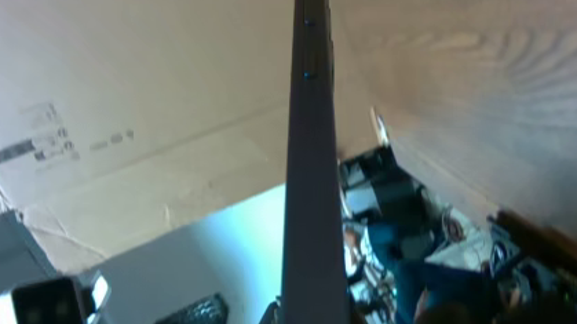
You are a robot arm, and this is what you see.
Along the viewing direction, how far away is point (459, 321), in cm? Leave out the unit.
34.1
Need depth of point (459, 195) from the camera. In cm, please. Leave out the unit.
59.0
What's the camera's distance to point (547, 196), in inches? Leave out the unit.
14.7
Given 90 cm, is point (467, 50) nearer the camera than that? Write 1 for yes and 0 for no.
1
